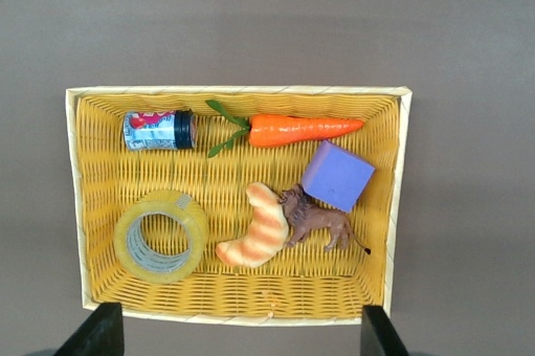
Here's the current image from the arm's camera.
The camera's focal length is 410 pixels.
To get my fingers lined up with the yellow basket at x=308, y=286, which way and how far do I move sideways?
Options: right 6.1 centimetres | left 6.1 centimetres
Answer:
right 6.1 centimetres
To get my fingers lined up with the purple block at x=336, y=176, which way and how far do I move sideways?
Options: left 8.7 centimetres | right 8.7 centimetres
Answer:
right 8.7 centimetres
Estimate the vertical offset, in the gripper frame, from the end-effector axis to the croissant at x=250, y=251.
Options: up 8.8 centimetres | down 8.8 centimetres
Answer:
down 8.8 centimetres
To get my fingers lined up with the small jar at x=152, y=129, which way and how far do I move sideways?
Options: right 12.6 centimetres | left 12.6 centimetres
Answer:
left 12.6 centimetres
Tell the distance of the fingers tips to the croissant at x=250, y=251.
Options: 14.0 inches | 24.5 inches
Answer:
14.0 inches
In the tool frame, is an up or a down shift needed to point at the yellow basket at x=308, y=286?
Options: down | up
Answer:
down
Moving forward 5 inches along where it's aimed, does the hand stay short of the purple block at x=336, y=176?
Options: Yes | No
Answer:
Yes
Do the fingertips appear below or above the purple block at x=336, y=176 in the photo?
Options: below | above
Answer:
below
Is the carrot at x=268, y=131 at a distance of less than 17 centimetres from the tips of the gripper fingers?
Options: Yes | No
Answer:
No
